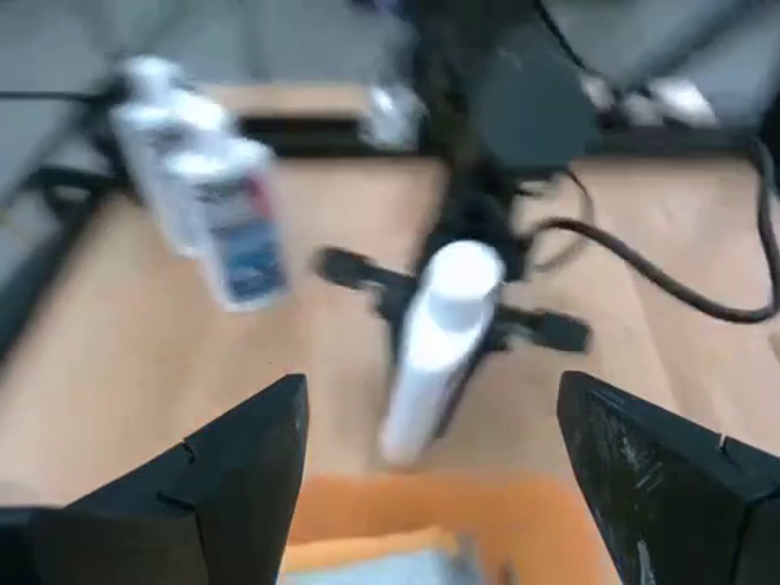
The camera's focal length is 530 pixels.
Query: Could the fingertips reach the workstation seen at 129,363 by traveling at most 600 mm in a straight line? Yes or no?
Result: yes
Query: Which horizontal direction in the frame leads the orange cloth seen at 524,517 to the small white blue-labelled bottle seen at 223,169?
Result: left
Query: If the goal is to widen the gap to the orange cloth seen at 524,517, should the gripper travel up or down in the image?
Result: up
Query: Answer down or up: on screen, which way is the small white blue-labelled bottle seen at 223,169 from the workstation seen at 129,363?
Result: up
